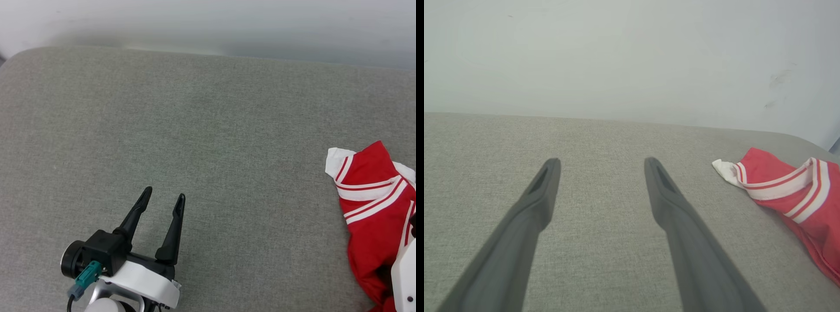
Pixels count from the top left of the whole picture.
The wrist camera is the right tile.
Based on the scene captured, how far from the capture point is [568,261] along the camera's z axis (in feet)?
0.595

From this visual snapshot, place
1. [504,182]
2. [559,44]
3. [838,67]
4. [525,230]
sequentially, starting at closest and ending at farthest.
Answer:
[525,230] → [504,182] → [559,44] → [838,67]

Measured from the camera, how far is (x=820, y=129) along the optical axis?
3.107 feet

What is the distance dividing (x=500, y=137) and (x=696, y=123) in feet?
2.058

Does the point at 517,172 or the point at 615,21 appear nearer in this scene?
the point at 517,172

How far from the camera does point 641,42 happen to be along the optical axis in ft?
1.820

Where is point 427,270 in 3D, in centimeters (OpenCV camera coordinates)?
(-16.0, 9.1, 14.5)

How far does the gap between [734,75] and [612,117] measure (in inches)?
16.18

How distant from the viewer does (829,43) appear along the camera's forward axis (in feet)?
2.315

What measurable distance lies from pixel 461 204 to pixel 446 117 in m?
0.247

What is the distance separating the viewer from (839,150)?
3.417ft

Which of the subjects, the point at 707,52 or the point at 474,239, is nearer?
the point at 474,239

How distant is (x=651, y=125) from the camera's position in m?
0.463

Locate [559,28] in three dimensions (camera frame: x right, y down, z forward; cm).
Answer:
(-17.6, -31.1, 48.4)

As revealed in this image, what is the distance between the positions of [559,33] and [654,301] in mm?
562

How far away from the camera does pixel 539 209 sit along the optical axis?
7.5cm

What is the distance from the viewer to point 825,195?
248mm

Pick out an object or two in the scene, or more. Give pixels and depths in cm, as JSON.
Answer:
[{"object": "garment", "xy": [810, 204], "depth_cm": 24.8}]
